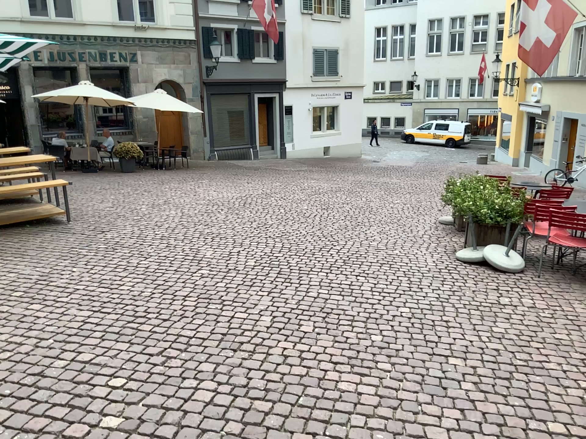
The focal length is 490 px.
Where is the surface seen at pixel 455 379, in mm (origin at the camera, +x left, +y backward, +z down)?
(-1048, -3047, 1001)

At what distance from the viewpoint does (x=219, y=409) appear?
8.60 feet

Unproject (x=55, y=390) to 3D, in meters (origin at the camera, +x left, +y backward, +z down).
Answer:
(1.31, -2.74, 0.97)

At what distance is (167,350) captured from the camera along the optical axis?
10.9 feet

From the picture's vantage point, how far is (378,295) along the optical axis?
4684 millimetres

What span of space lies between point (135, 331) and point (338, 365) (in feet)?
5.02

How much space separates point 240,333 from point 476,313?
6.84ft

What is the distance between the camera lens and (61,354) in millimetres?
3199

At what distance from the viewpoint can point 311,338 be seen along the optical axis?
3627 mm

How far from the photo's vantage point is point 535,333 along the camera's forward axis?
385cm

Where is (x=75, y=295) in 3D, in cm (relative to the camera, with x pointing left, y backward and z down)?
(192, -440, 68)

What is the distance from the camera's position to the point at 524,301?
459 cm

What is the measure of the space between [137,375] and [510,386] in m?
2.28

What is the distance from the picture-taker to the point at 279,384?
9.59 ft

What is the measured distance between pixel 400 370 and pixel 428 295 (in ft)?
5.59

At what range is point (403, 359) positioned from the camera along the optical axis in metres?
3.32
